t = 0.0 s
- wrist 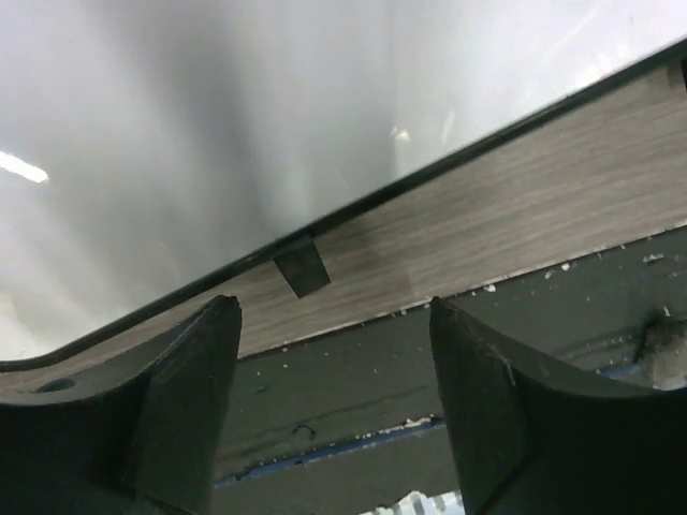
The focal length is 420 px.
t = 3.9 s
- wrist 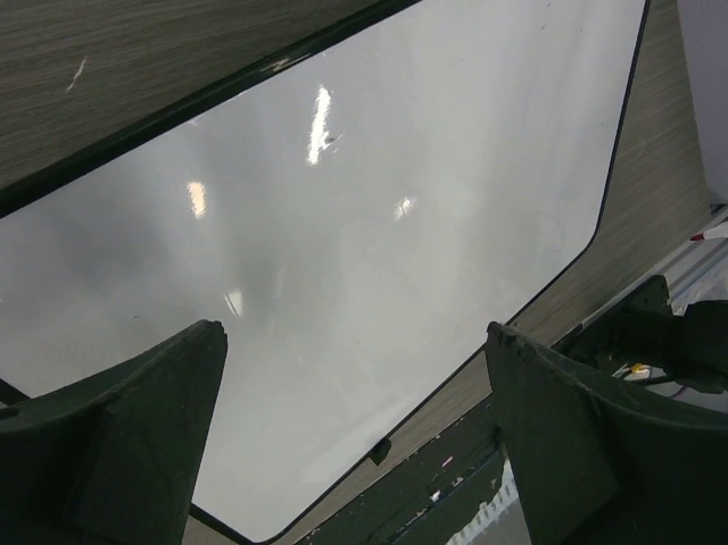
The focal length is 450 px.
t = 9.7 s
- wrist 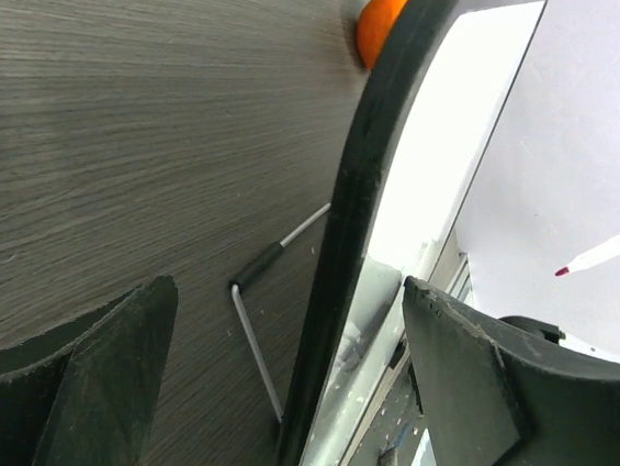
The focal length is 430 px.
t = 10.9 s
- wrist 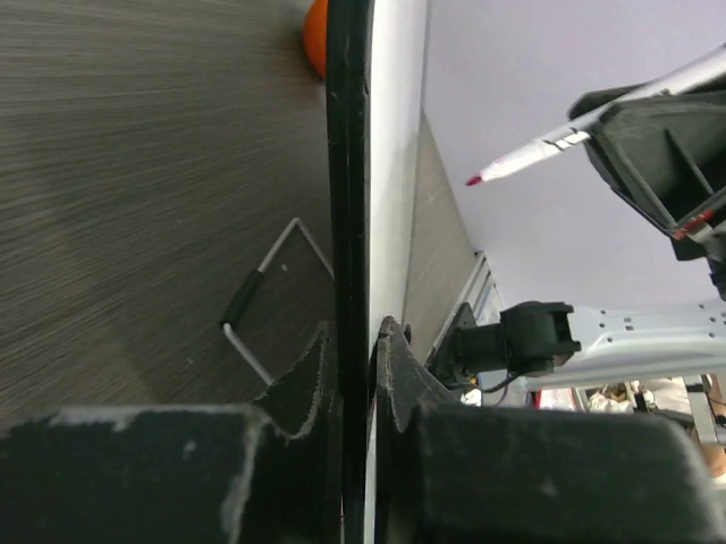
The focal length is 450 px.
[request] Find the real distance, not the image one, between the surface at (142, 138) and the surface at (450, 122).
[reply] 631 millimeters
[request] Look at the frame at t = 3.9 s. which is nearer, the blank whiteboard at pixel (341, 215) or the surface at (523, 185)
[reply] The blank whiteboard at pixel (341, 215)
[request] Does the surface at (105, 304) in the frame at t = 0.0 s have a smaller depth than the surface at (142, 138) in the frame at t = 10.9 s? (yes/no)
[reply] Yes
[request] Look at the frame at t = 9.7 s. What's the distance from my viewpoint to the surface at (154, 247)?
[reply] 213 millimeters
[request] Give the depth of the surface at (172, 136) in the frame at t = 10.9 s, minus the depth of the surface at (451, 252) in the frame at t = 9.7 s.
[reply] -481 millimeters
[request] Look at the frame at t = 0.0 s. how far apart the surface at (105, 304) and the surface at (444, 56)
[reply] 123 millimeters
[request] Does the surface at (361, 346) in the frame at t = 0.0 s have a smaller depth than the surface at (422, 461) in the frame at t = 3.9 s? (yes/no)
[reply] Yes
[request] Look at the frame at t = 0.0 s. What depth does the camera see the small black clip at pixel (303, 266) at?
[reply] 139 millimeters
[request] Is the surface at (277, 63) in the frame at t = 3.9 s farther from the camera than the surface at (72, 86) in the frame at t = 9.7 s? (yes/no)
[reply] No
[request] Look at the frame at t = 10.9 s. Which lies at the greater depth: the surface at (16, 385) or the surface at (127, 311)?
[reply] The surface at (127, 311)
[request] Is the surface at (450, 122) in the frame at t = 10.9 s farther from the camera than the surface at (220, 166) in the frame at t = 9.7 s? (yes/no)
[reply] Yes
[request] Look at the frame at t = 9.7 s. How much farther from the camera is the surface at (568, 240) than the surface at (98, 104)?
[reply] 576 millimeters
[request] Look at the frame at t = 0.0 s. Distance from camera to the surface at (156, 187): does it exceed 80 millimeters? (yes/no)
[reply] Yes
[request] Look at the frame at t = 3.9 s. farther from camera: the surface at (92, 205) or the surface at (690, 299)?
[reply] The surface at (690, 299)
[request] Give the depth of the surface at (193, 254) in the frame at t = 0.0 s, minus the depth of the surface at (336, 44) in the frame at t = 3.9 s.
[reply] -41 millimeters
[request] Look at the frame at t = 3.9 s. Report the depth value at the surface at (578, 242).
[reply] 429 millimeters
